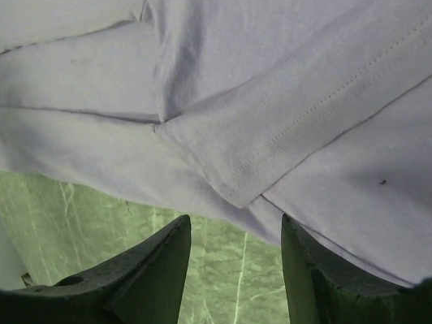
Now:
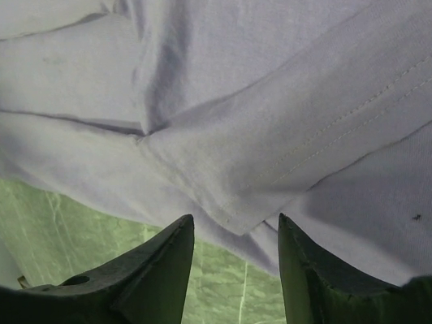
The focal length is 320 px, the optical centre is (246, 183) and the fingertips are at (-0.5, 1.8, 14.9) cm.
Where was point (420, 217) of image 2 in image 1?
[385, 182]
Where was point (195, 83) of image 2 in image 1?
[206, 78]
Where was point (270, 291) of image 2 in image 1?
[265, 264]
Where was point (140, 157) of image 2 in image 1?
[156, 142]
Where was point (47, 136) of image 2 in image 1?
[68, 129]
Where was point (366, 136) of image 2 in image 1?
[342, 116]
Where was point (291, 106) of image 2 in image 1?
[284, 92]
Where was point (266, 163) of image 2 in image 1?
[263, 142]
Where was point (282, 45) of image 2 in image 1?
[277, 46]
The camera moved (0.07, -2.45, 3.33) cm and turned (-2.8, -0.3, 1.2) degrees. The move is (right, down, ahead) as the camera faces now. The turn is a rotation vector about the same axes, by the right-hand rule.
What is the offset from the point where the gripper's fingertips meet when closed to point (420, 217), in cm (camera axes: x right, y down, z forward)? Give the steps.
In image 1: (385, 182)
Lens distortion: small
Corrected for the turn = (385, 182) rotated by (2.8, 0.3, -1.2) degrees = (387, 163)
Parallax in y = 163 - 217 = -54 px
Pixels from centre = 163 - 183 = -20 px
Depth = (focal length * move down - pixels from centre * move ahead) / parallax = (320 * (-2.45) - (-20) * 3.33) / (-54) = (-784 - (-66.6)) / (-54) = -717.4 / (-54) = 13.3 cm
Right of the camera = (x - centre x) * depth / focal length = (420 - 246) * 13.3 / 320 = 7.2 cm
Down from the camera = (y - centre y) * depth / focal length = (217 - 183) * 13.3 / 320 = 1.4 cm
Offset = (right, down, depth) - fingertips = (7.2, 1.4, 13.3) - (-0.5, 1.8, 14.9) = (7.7, -0.4, -1.6) cm
Between the fingers? no
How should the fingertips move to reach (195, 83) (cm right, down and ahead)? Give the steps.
In image 1: (206, 78)
Lens distortion: small
Corrected for the turn = (206, 78) rotated by (2.8, 0.3, -1.2) degrees = (205, 61)
Parallax in y = 61 - 83 = -22 px
Pixels from centre = 61 - 183 = -122 px
Depth = (focal length * move down - pixels from centre * move ahead) / parallax = (320 * (-2.45) - (-122) * 3.33) / (-22) = (-784 - (-406.26)) / (-22) = -377.74 / (-22) = 17.2 cm
Right of the camera = (x - centre x) * depth / focal length = (195 - 246) * 17.2 / 320 = -2.7 cm
Down from the camera = (y - centre y) * depth / focal length = (83 - 183) * 17.2 / 320 = -5.4 cm
Offset = (right, down, depth) - fingertips = (-2.7, -5.4, 17.2) - (-0.5, 1.8, 14.9) = (-2.2, -7.2, 2.3) cm
Between the fingers? no
